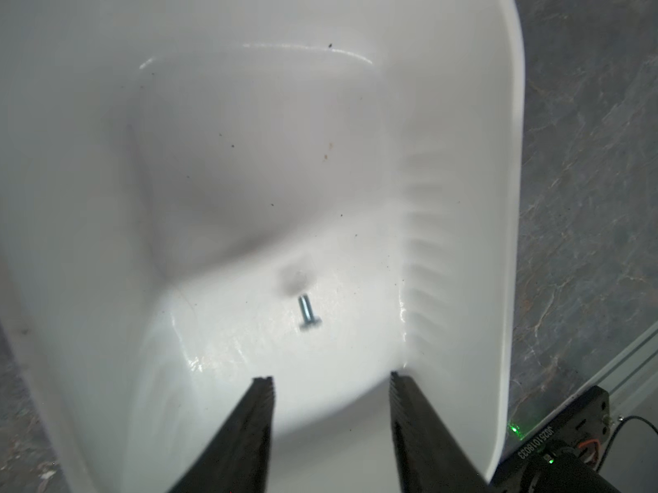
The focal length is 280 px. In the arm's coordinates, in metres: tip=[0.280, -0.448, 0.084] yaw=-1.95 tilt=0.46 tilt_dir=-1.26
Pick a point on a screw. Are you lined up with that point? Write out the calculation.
Screw: at (311, 321)
Where the gripper would land: (287, 318)
Error right in the picture ≈ 0.014 m
Error up in the picture ≈ -0.004 m
Picture right, in the arm's axes = (cos(yaw), sin(yaw)) = (cos(-1.95), sin(-1.95)) = (-0.370, -0.929)
Picture up, in the arm's axes = (-sin(yaw), cos(yaw)) = (0.929, -0.370)
Move = error right × picture right + error up × picture up = 0.014 × (-0.370, -0.929) + (-0.004) × (0.929, -0.370) = (-0.009, -0.012) m
Target = tip + move = (0.280, -0.448) + (-0.009, -0.012) = (0.271, -0.460) m
Length of the move = √((-0.009)² + (-0.012)²) = 0.015 m
Lined up (within 0.02 m)? 0.015 < 0.02, so yes
